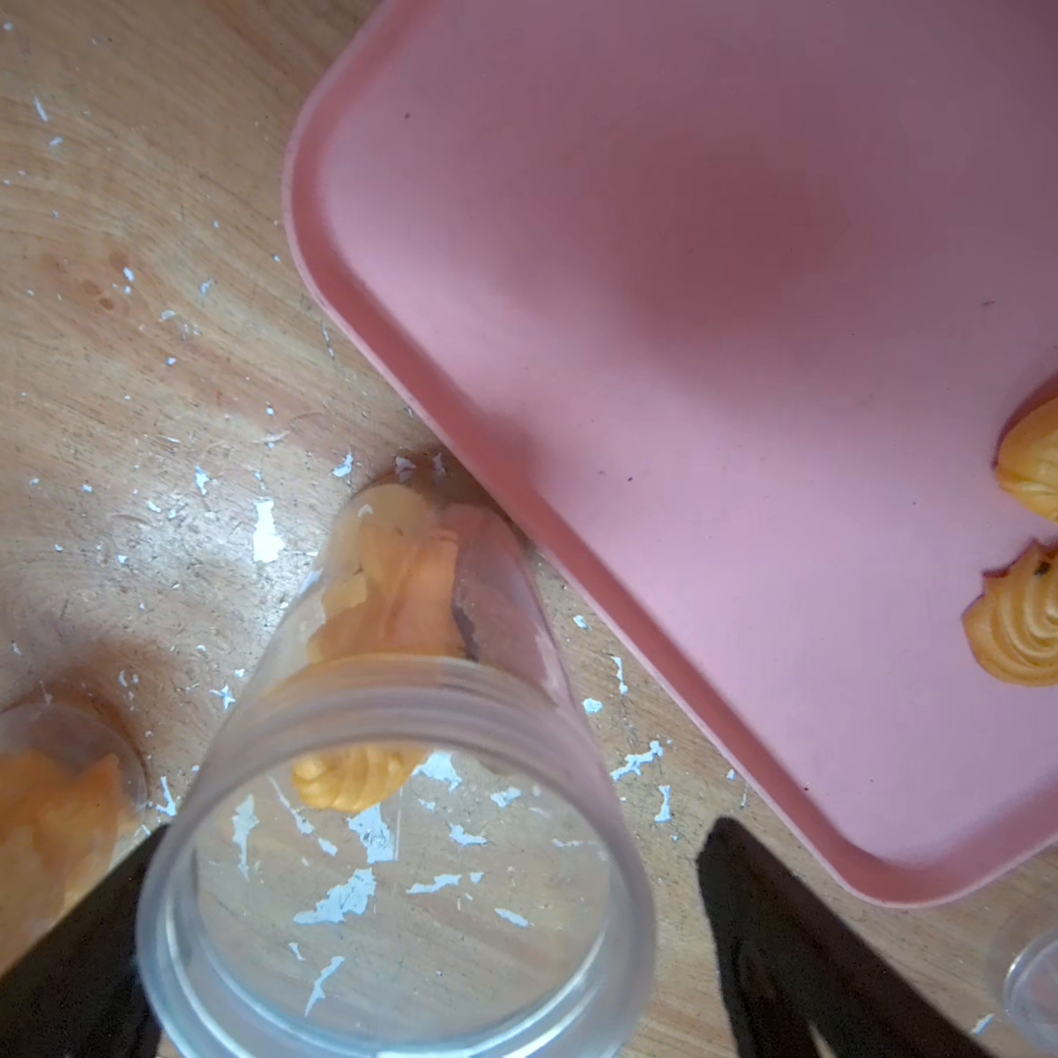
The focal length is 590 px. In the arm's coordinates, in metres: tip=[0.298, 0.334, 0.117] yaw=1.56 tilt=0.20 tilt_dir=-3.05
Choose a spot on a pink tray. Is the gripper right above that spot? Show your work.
Pink tray: at (719, 274)
Where the gripper would land: (460, 600)
Error right in the image ≈ 0.070 m
Error up in the image ≈ 0.092 m
Image right, in the arm's axes = (cos(yaw), sin(yaw)) = (cos(1.56), sin(1.56)) = (0.011, 1.000)
Image up, in the arm's axes = (-sin(yaw), cos(yaw)) = (-1.000, 0.011)
Move = error right × image right + error up × image up = 0.070 × (0.011, 1.000) + 0.092 × (-1.000, 0.011) = (-0.091, 0.071) m
Goal = tip + move = (0.298, 0.334) + (-0.091, 0.071) = (0.207, 0.405) m
Distance to move = √((-0.091)² + 0.071²) = 0.115 m
Lined up (within 0.02 m)? 0.115 ≥ 0.02, so no
